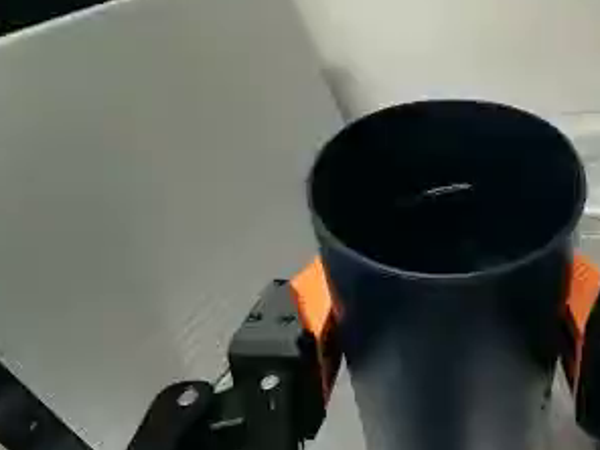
So how far away from us is pixel (323, 380) in this picture?
(A) 8.5 centimetres
(B) 28.0 centimetres
(C) 15.4 centimetres
=> C
How far is pixel (325, 29) located from pixel (177, 331)?
(A) 35.4 centimetres
(B) 63.3 centimetres
=> A
What's the as-the-crow-flies distance from pixel (138, 270) to pixel (128, 223)?
(A) 3.5 centimetres
(B) 1.6 centimetres
=> A
I'd like the distance from the camera to pixel (177, 331).
(A) 43.2 centimetres
(B) 72.9 centimetres
=> A
From where the camera is, is pixel (148, 250) the more distant one compared to pixel (325, 29)?
(A) Yes
(B) No
=> B
What's the camera depth reading for pixel (228, 183)?
(A) 4.4 centimetres
(B) 9.6 centimetres
(C) 20.9 centimetres
(D) 45.5 centimetres
=> D
